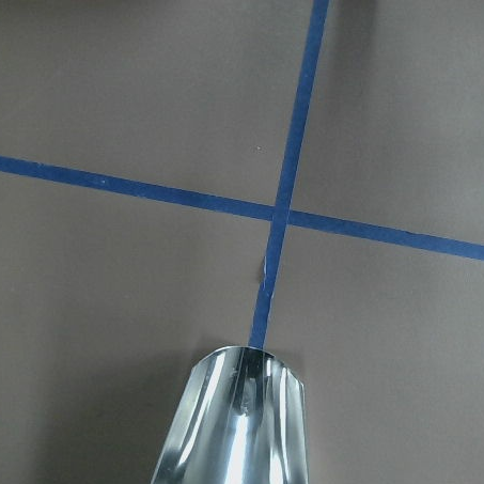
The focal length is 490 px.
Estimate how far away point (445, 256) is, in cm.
33.3
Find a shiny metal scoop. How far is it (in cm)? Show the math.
Pixel: (233, 454)
Edge pixels: (170, 429), (303, 429)
Apparent size = 303 − 170 = 133 px
Real size ≈ 8.4 cm
Distance = focal length × real size ÷ apparent size = 490 × 8.4 ÷ 133 = 30.9 cm
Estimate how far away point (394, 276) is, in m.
0.331
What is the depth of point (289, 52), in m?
0.331
